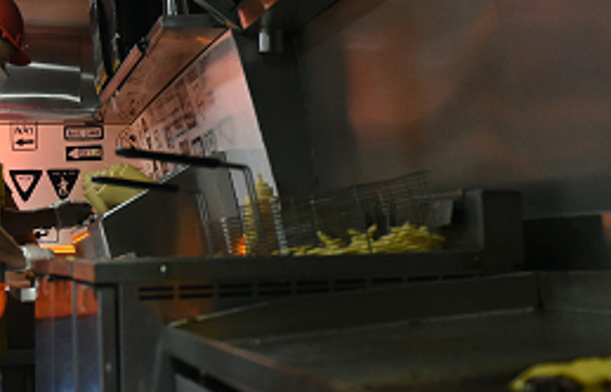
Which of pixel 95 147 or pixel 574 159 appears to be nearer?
pixel 574 159

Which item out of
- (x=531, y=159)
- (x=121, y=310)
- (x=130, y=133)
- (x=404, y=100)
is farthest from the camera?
(x=130, y=133)

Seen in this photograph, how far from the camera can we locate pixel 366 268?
169 centimetres

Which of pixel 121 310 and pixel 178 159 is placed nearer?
pixel 121 310

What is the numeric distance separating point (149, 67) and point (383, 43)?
1458 millimetres

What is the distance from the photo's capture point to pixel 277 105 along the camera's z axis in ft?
9.27

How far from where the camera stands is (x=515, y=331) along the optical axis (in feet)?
4.19

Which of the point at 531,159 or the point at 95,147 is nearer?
the point at 531,159

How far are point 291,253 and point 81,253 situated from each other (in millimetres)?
1252

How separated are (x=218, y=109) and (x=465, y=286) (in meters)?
1.78

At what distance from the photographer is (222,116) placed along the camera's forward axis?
310cm

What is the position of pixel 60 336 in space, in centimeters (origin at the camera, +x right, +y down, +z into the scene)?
(-62, 35, 220)

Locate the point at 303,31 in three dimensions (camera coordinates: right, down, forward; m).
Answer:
(-0.01, -0.53, 2.80)

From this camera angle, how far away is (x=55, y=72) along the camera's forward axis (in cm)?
536

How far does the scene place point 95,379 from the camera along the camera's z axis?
5.41 ft

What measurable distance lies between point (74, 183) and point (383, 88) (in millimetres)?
3603

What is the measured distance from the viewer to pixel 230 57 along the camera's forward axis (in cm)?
289

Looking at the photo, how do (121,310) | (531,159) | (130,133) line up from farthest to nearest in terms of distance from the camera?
(130,133)
(531,159)
(121,310)

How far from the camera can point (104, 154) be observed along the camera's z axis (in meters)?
5.59

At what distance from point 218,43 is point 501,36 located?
1.29 m

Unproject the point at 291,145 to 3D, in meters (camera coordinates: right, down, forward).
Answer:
(-0.05, -0.16, 2.81)

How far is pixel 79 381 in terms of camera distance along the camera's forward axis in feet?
6.13

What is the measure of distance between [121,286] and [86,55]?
13.6 feet
